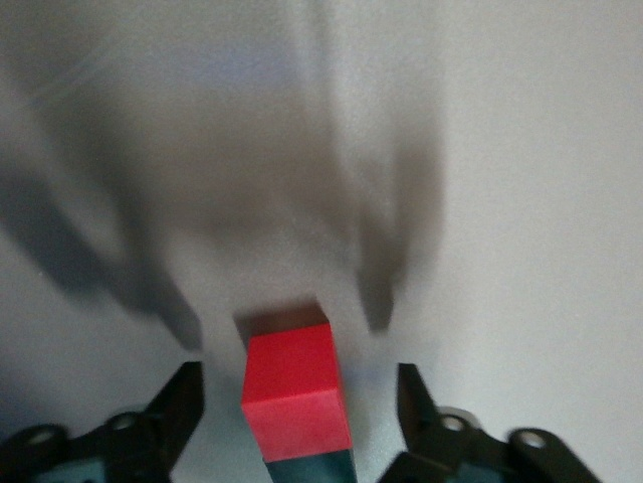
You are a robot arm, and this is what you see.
Query: What about the red cube, within 60 millimeters of the jaw tips? Write 1 for yes and 0 for no.
Result: 1
